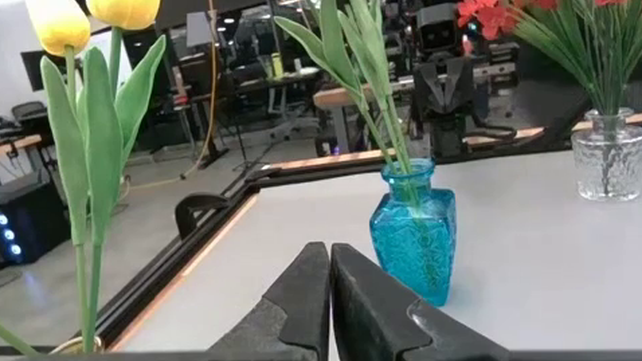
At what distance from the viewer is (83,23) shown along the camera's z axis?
258 millimetres

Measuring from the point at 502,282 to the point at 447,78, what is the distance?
10.37 inches

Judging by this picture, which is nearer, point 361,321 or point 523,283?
point 361,321

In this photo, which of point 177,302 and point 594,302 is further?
point 177,302

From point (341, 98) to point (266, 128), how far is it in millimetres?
3123

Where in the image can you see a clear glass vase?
(609, 156)

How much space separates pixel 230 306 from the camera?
458mm

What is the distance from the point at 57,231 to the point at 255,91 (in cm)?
251.4

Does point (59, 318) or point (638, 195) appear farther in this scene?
point (59, 318)

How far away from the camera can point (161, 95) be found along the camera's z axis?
16.358ft

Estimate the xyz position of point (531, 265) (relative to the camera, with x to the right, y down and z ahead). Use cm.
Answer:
(20.2, 8.2, 43.3)

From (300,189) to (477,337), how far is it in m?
0.713

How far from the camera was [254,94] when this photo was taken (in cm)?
490.2

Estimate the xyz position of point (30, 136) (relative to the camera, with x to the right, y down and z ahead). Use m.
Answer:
(-2.340, -0.357, 3.309)

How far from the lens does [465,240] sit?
498mm

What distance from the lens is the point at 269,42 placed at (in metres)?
4.792

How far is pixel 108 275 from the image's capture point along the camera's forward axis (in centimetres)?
257.1

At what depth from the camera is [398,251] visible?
37.4 cm
